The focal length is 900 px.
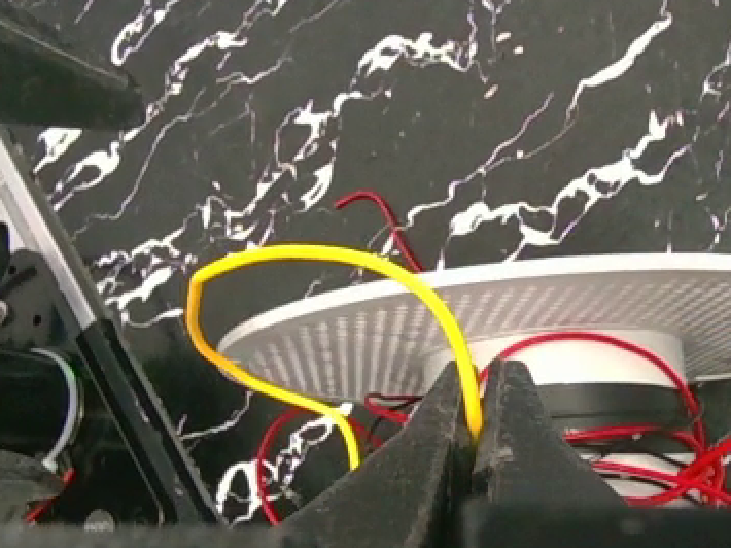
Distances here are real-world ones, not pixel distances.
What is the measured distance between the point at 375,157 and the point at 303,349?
0.229 meters

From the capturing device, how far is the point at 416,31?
0.457m

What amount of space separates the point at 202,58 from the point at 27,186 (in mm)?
138

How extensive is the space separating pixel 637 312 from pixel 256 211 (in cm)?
30.2

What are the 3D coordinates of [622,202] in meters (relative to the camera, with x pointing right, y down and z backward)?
(0.112, -0.031, -0.378)

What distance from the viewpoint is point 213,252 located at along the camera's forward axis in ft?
1.609

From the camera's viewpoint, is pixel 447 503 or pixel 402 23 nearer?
pixel 447 503

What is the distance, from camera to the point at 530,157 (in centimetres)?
40.7

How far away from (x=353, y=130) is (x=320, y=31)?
65 mm

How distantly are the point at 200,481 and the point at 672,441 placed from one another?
0.925ft

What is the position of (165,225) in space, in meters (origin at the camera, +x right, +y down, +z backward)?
(-0.105, -0.026, -0.512)

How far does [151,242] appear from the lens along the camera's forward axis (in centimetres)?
51.4

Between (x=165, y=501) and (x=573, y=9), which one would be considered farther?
(x=165, y=501)

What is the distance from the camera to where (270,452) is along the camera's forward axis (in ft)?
1.451

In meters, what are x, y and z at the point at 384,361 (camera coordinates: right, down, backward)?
(0.006, 0.024, -0.247)

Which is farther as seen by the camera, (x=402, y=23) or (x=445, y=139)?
(x=402, y=23)

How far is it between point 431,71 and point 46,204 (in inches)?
10.01

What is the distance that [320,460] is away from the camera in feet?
1.402

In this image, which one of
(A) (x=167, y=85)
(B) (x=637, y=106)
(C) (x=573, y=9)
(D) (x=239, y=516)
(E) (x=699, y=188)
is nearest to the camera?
(E) (x=699, y=188)

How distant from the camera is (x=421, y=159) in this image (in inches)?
17.20

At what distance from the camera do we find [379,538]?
0.255ft

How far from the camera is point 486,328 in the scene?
0.217 metres

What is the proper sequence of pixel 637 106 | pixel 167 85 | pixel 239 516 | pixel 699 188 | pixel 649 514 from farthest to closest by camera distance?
pixel 167 85
pixel 239 516
pixel 637 106
pixel 699 188
pixel 649 514
